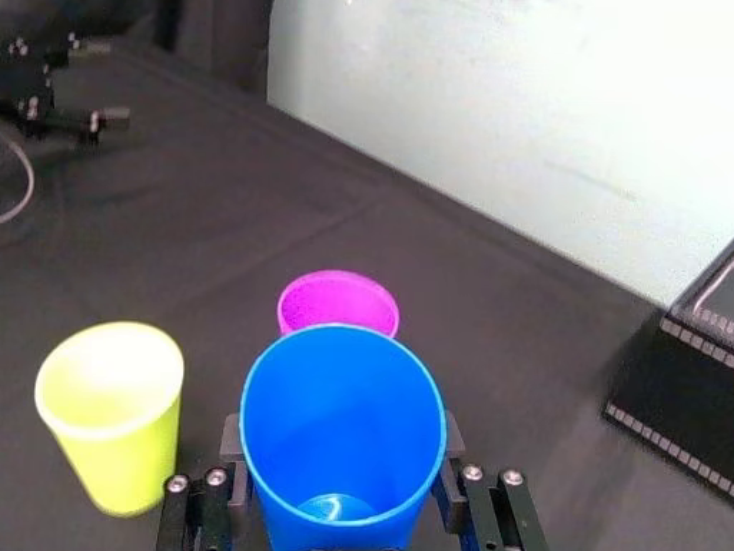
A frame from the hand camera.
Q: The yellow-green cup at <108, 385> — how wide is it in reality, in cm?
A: 5.9 centimetres
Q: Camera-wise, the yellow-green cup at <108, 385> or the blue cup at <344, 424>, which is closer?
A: the blue cup
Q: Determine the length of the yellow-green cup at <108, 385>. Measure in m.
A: 0.092 metres
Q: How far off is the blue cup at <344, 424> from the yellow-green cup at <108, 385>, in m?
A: 0.143 metres
